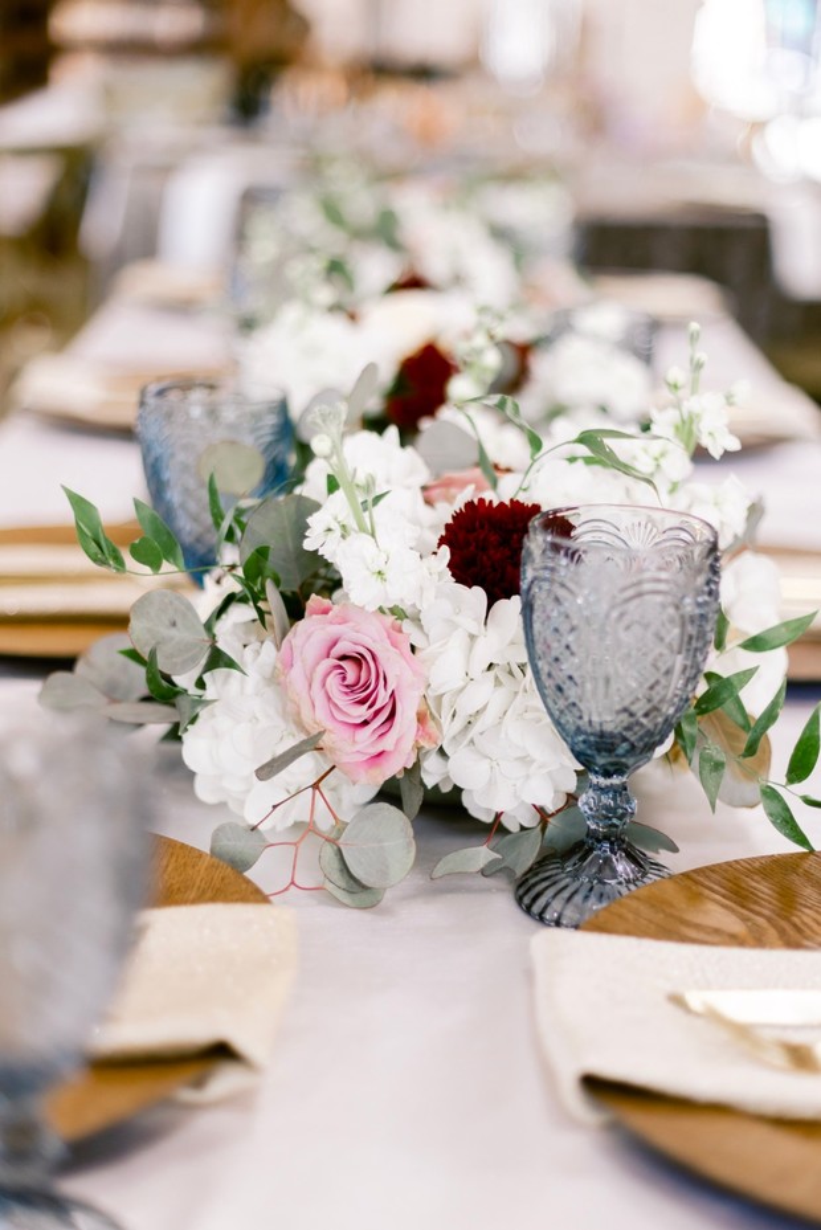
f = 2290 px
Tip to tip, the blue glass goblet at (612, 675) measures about 16.5cm.
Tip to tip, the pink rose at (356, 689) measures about 7.9cm.
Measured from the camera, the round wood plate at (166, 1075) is 78.3cm away.
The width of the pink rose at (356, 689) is 5.3cm.
